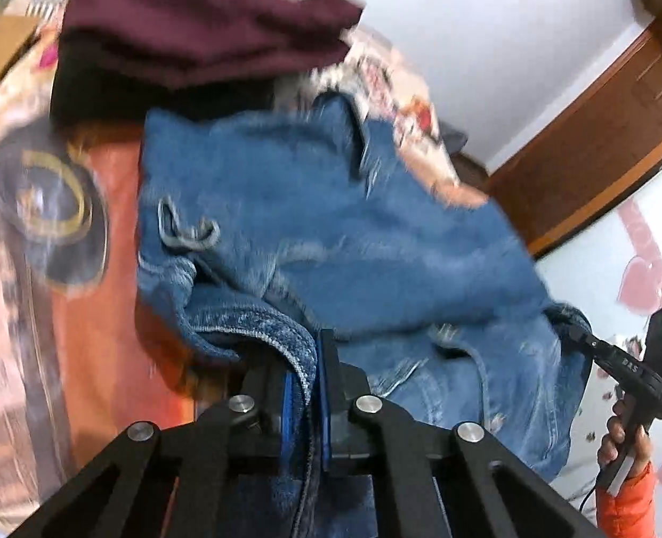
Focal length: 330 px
Prompt: What depth does the camera see the surface at column 438, row 201 at?
A. 49 inches
B. 19 inches
C. 80 inches
D. 30 inches
Response: B

Prompt: What depth does the camera see the surface at column 137, row 63 at?
A. 1 inch
B. 2 inches
C. 7 inches
D. 4 inches
Response: C

Prompt: What depth does the camera see the surface at column 388, row 349 at?
A. 9 inches
B. 14 inches
Response: A

Prompt: What depth does the camera see the surface at column 116, row 408 at?
A. 4 inches
B. 7 inches
C. 2 inches
D. 1 inch
Response: B

Prompt: What depth does the camera see the surface at column 459, row 40 at?
A. 13 inches
B. 26 inches
C. 51 inches
D. 7 inches
Response: C

Prompt: What depth does the camera see the surface at column 185, row 276 at?
A. 25 inches
B. 4 inches
C. 7 inches
D. 14 inches
Response: C

Prompt: please estimate depth for the surface at column 228, row 29
A. 3 inches
B. 15 inches
C. 5 inches
D. 9 inches
Response: D

Prompt: Using depth, how far is the surface at column 438, row 201 from the surface at column 459, row 40?
A. 57 inches
B. 87 inches
Response: A

